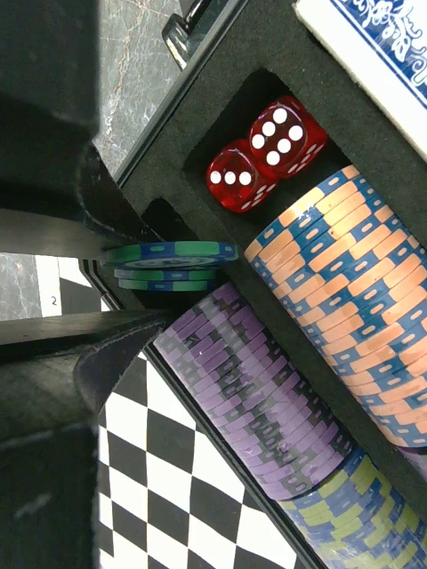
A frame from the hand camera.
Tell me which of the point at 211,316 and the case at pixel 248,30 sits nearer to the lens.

case at pixel 248,30

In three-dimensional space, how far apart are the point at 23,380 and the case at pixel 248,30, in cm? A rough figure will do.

10

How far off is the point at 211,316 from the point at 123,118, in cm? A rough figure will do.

13

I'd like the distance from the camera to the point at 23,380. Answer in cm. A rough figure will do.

5

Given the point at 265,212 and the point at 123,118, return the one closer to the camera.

point at 265,212

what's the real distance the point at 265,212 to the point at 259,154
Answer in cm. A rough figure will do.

2

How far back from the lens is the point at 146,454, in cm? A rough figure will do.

27

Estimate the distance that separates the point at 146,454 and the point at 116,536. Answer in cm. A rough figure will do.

12

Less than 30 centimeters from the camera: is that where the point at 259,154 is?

Yes.

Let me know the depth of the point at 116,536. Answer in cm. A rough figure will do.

32

